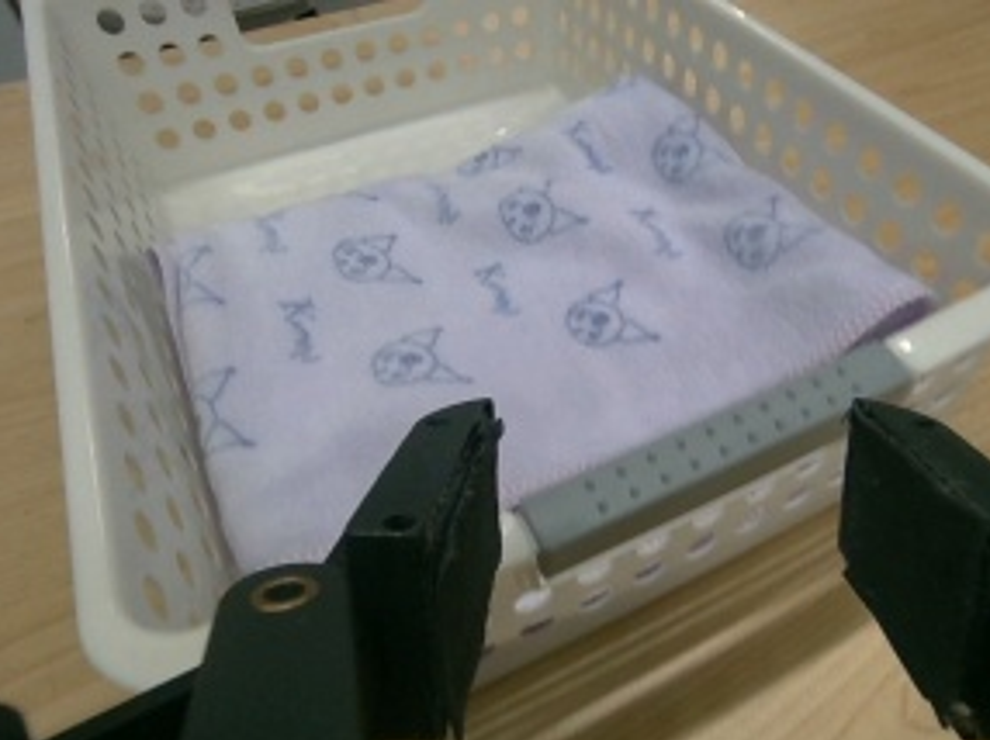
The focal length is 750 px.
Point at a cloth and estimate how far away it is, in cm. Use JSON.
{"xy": [600, 281], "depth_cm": 23.9}
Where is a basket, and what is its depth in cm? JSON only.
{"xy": [205, 126], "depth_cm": 31.6}
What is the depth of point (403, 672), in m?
0.074
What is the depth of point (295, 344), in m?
0.215
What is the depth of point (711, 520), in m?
0.173
